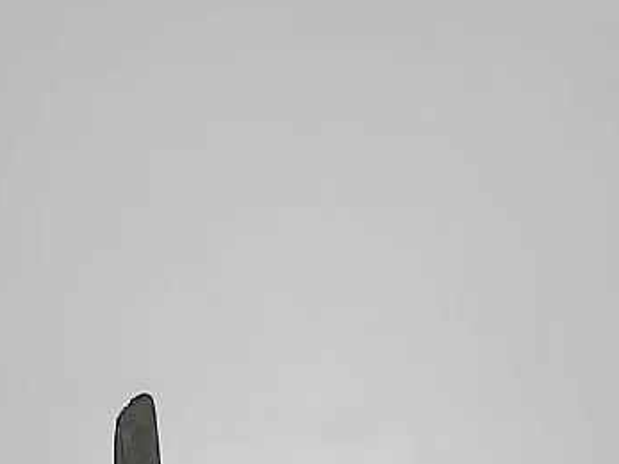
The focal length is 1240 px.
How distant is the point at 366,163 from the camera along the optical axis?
0.336m

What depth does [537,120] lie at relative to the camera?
34.3cm

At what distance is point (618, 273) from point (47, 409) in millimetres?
152

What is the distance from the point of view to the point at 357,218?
0.328 m

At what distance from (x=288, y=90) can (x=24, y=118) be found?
0.077 m

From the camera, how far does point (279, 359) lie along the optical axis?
0.308 meters

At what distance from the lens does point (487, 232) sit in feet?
1.066

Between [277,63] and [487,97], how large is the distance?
61 millimetres

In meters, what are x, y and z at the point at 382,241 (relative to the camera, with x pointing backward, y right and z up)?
(-0.324, 0.019, -0.003)

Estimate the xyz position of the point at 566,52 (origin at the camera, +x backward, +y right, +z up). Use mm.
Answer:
(-355, 76, 54)

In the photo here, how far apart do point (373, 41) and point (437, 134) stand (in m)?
0.037

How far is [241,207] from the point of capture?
329mm

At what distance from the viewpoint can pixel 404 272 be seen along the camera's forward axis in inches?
12.58

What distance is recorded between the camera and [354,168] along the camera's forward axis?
335 mm

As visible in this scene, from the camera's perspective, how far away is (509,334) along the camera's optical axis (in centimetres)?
31.0

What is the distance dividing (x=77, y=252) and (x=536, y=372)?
4.87 inches

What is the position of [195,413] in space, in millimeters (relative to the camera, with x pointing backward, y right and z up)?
(-301, -28, -44)

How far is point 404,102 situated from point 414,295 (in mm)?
61
